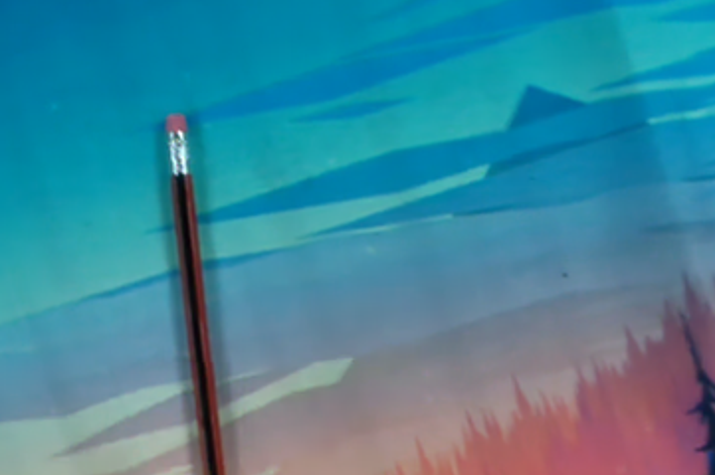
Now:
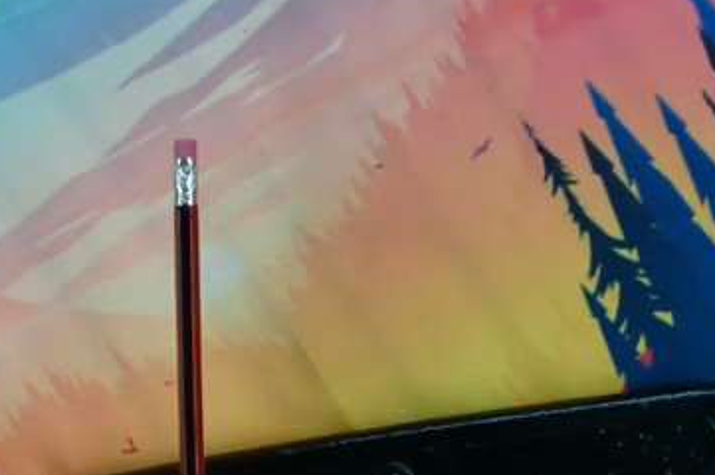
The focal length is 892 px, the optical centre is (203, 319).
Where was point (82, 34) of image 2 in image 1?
[30, 393]
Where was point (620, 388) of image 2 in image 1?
out of view
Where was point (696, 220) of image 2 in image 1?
out of view
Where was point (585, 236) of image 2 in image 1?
out of view
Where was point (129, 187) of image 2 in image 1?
out of view
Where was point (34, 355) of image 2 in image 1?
out of view
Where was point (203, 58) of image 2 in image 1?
[141, 449]
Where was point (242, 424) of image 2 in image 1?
out of view
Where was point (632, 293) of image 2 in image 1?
out of view
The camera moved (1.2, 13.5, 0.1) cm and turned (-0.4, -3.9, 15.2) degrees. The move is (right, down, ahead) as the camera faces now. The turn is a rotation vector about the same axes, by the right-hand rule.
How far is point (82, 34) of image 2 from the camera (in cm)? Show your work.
Same point in image 1: (30, 393)
Lens distortion: small
Without the rotation = (30, 393) rotated by (0.4, 3.9, -15.2) degrees = (116, 420)
Parallax in y = 420 - 34 = 386 px
Pixels from centre = 420 - 319 = 101 px
Depth = (focal length * move down - pixels from centre * move ahead) / parallax = (892 * 13.5 - 101 * 0.1) / 386 = (12042 - 10.1) / 386 = 12031.9 / 386 = 31.2 cm
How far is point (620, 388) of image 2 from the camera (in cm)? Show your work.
Same point in image 1: out of view, so can't triangulate
Depth by eye ≈ 31.1 cm
